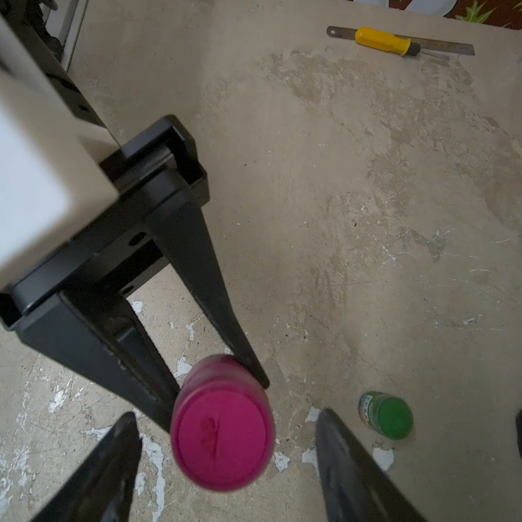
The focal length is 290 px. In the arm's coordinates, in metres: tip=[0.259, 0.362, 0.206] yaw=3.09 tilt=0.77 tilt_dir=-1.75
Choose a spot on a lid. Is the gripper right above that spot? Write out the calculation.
Lid: pixel (223, 436)
Spot straight below the gripper: (228, 427)
Offset right in the image ~ -0.002 m
Offset up in the image ~ -0.002 m
Image right, in the arm's axes = (cos(yaw), sin(yaw)) = (cos(3.09), sin(3.09)) = (-0.999, 0.052)
Image up, in the arm's axes = (-sin(yaw), cos(yaw)) = (-0.052, -0.999)
Move = offset right * image right + offset up * image up = -0.002 * (-0.999, 0.052) + (-0.002) * (-0.052, -0.999) = (0.002, 0.002) m
Target = tip + move = (0.259, 0.362) + (0.002, 0.002) = (0.261, 0.364) m
Length of the move = sqrt(0.002**2 + 0.002**2) = 0.003 m
Lined up (within 0.02 m)? 0.003 < 0.02, so yes
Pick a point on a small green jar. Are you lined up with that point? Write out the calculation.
Small green jar: pixel (387, 414)
Spot straight below the gripper: (228, 427)
Offset right in the image ~ 0.160 m
Offset up in the image ~ -0.024 m, ignoring height (the point only appears above the landing spot because of the viewpoint)
Image right, in the arm's axes = (cos(yaw), sin(yaw)) = (cos(3.09), sin(3.09)) = (-0.999, 0.052)
Image up, in the arm's axes = (-sin(yaw), cos(yaw)) = (-0.052, -0.999)
Move = offset right * image right + offset up * image up = 0.160 * (-0.999, 0.052) + (-0.024) * (-0.052, -0.999) = (-0.159, 0.032) m
Target = tip + move = (0.259, 0.362) + (-0.159, 0.032) = (0.100, 0.394) m
Length of the move = sqrt((-0.159)**2 + 0.032**2) = 0.162 m
Lined up (within 0.02 m)? 0.162 >= 0.02, so no
